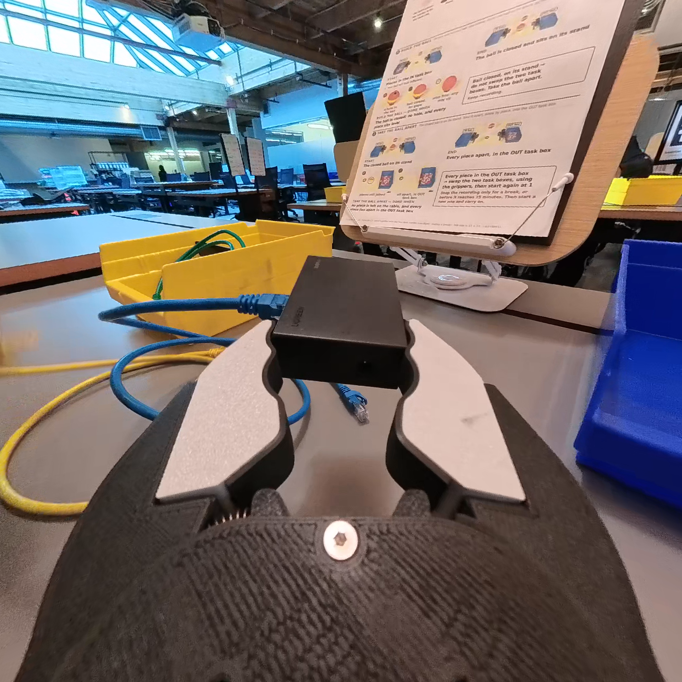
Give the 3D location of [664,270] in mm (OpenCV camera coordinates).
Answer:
(353, -77, 312)

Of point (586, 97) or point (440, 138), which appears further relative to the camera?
point (440, 138)

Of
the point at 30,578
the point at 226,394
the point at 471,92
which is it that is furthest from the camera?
the point at 471,92

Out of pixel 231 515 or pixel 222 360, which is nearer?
pixel 231 515

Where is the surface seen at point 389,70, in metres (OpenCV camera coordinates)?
(0.075, -0.421, 0.445)

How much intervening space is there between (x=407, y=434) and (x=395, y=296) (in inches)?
3.13

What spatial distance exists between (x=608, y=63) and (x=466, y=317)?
0.290m

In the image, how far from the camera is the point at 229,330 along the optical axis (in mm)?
387

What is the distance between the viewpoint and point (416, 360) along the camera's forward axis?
0.329ft

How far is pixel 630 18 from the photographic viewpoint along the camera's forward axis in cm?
28.6

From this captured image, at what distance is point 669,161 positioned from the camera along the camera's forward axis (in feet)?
5.490

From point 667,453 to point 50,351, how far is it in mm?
566

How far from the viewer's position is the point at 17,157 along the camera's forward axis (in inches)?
191.99

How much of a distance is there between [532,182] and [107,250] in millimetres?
564

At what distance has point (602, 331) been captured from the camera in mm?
302

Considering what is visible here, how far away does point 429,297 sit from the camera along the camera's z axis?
0.462 metres

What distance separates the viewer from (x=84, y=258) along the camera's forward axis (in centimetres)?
62.4

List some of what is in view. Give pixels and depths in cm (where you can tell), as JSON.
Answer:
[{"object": "yellow bin", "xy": [206, 269], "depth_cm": 32.9}, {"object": "switch", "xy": [343, 317], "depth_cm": 12.2}, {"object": "green cord", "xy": [206, 243]}, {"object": "blue bin", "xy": [638, 387], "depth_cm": 25.9}, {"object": "wooden stand", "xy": [599, 160], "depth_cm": 29.4}]
